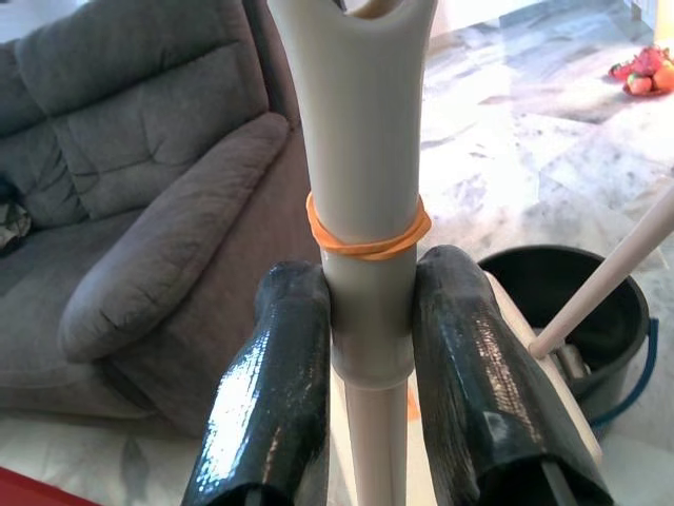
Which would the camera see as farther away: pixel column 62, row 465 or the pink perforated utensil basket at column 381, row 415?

I don't see a pink perforated utensil basket.

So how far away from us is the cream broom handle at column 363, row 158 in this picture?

Looks like 7.1cm.

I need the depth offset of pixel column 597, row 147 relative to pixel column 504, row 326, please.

About 136.0cm.

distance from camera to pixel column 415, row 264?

Its depth is about 9.0cm.

